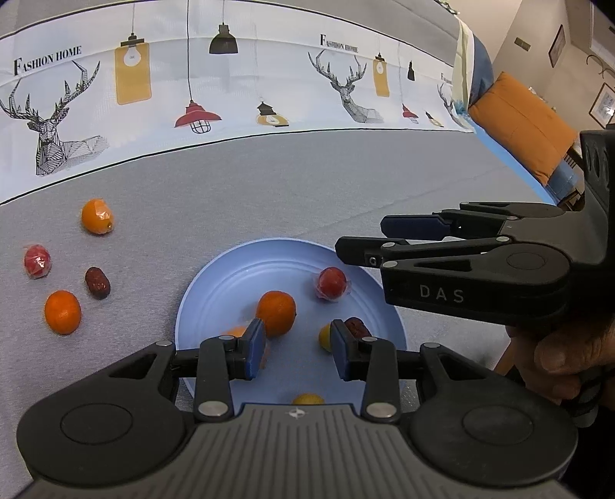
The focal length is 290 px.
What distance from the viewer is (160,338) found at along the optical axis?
0.209 m

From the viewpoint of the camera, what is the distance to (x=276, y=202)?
348 millimetres

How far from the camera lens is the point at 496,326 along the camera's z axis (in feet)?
1.047

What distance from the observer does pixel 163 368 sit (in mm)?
74

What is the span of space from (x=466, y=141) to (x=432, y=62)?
31.0 centimetres

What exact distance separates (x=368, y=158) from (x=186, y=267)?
0.376 m

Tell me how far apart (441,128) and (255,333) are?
94.3cm

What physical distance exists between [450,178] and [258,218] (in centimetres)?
46.1

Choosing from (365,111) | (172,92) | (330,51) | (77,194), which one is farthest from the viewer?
(365,111)

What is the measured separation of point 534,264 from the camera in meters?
0.088

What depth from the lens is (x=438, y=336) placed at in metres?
0.283

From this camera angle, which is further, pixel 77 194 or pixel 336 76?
pixel 336 76

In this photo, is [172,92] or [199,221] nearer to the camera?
[199,221]

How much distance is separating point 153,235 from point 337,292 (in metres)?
0.195

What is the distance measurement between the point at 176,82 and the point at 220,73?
83mm

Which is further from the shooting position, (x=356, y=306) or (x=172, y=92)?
(x=172, y=92)

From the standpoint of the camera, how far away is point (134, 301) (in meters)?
0.222

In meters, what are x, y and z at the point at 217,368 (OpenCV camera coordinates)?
(-0.025, 0.034, 0.079)

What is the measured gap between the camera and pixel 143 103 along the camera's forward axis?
14.15 inches

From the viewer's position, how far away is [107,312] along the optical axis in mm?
207

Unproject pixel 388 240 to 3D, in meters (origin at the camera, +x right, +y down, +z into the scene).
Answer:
(0.052, -0.010, 0.164)

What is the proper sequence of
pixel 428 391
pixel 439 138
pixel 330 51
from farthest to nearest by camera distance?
pixel 439 138, pixel 330 51, pixel 428 391

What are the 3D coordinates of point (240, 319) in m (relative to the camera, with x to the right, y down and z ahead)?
(-0.050, 0.054, 0.238)
